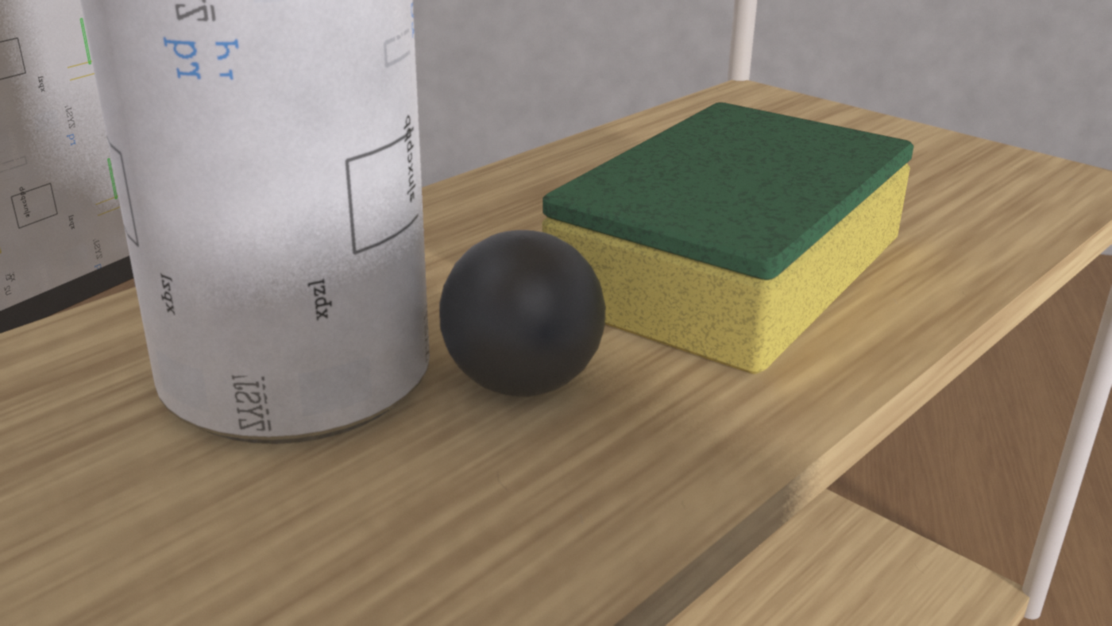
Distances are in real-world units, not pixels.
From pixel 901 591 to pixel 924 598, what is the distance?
1.0cm

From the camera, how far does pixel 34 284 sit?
16.88 inches

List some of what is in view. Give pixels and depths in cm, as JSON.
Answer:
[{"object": "sponge", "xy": [733, 228], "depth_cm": 27.0}]

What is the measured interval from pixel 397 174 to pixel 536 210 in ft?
0.45

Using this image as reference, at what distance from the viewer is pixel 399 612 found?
0.20m

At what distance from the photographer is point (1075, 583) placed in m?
0.51

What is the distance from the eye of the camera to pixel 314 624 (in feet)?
0.64

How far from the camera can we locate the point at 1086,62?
2.45 meters

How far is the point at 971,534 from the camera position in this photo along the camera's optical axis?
542 millimetres

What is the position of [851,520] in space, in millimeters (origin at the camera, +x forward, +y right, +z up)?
(532, 146, -103)

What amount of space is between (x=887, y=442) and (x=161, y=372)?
0.47 metres

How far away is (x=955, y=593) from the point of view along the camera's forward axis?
1.601ft

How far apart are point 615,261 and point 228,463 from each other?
0.11m

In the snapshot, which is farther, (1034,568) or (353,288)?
(1034,568)

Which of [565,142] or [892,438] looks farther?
[892,438]

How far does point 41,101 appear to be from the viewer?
1.346 feet

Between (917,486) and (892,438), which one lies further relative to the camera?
(892,438)

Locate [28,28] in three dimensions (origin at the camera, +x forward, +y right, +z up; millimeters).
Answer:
(398, -195, 105)
